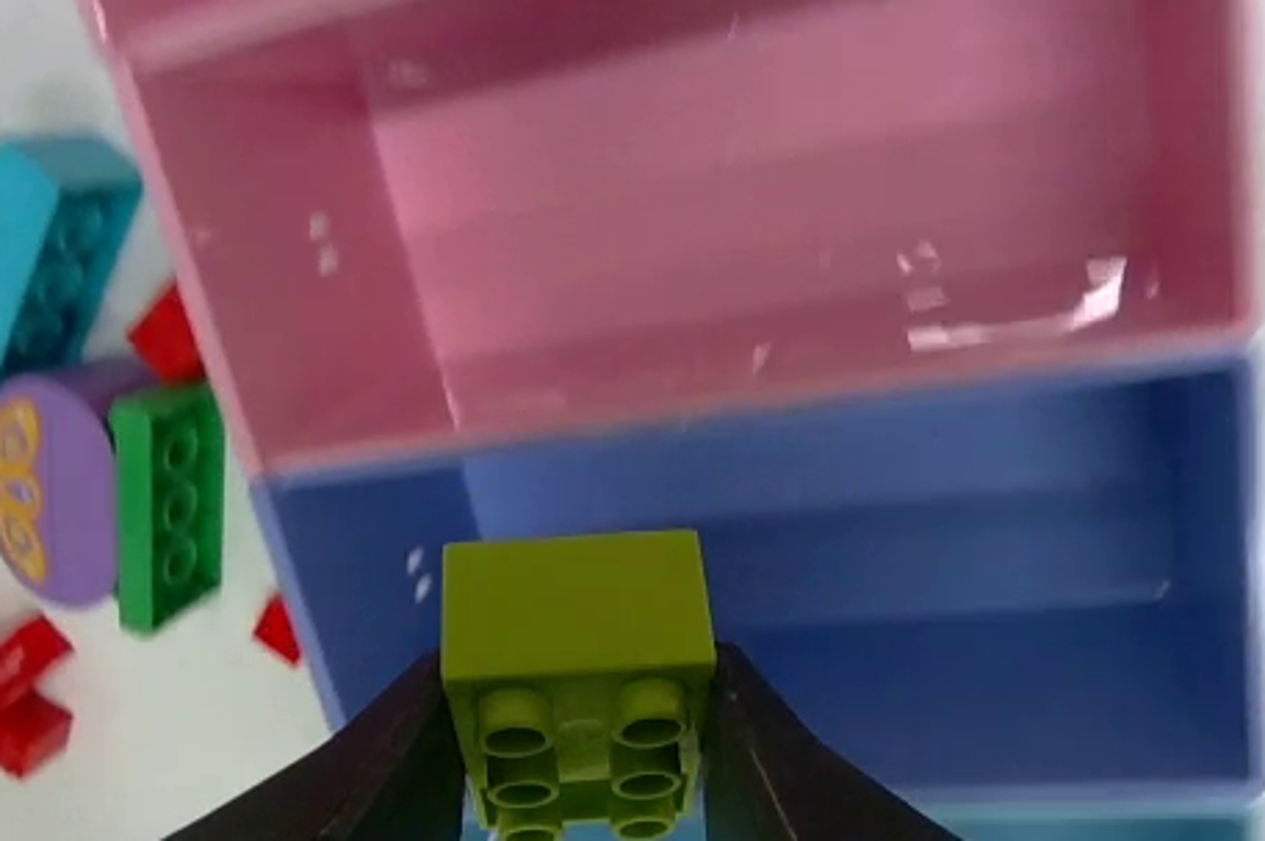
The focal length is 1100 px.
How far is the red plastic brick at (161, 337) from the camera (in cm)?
26.5
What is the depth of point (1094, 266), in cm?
21.7
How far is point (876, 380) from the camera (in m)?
0.17
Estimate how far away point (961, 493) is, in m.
0.24
